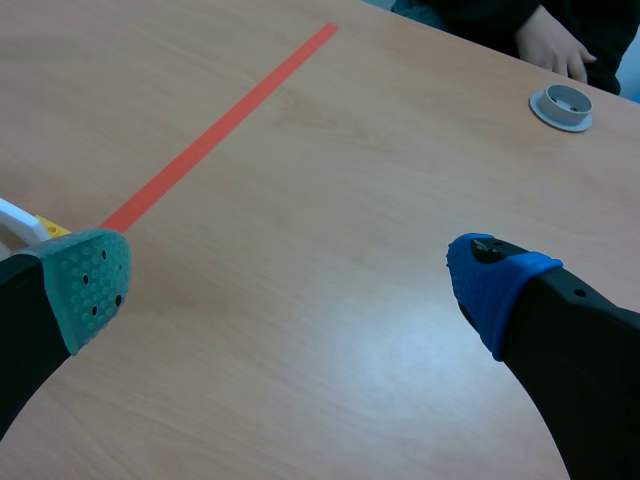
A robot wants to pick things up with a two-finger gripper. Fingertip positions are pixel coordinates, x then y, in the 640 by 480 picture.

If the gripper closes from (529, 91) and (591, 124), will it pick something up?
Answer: Yes

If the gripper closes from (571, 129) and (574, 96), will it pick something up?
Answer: Yes

